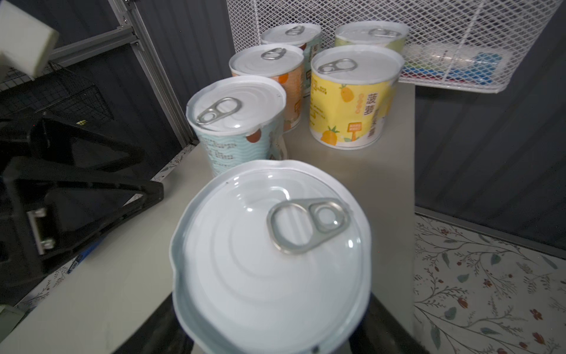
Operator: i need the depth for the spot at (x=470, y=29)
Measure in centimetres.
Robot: 21.4
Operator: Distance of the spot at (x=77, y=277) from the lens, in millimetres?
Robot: 136
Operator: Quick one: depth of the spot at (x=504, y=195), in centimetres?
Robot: 43.3
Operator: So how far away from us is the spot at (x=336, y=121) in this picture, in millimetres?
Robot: 176
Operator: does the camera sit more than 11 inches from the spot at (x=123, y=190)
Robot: No
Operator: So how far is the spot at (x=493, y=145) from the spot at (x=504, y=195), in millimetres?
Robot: 134
